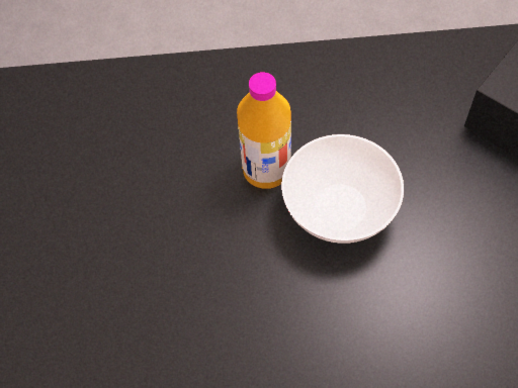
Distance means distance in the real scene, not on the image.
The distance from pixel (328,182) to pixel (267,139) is 0.132 metres.
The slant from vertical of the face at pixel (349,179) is 48°.
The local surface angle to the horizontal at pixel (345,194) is 0°.
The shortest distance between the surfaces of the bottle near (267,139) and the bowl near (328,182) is 0.007 metres.
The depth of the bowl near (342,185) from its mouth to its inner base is 0.055 metres.
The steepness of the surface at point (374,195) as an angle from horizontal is 45°.
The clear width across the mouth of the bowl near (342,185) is 0.140 metres.
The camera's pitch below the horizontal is 61°.
